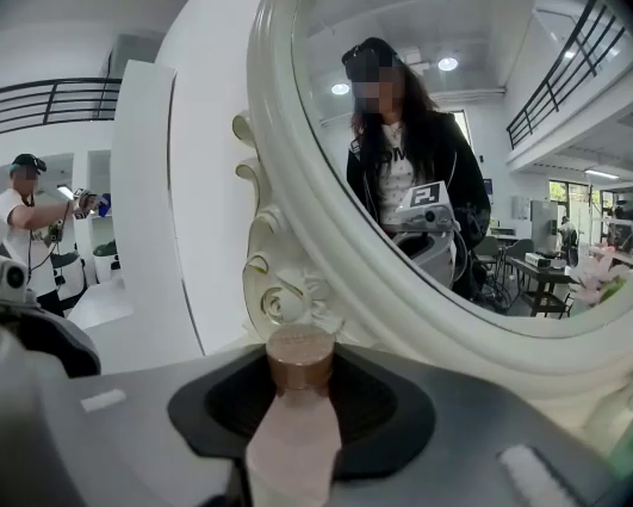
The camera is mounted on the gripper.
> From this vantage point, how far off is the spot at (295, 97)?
approximately 5.7 inches
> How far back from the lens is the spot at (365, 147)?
approximately 5.7 inches
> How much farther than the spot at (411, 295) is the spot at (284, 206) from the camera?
approximately 1.7 inches
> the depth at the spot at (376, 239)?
approximately 5.4 inches
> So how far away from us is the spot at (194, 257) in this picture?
approximately 19.4 inches
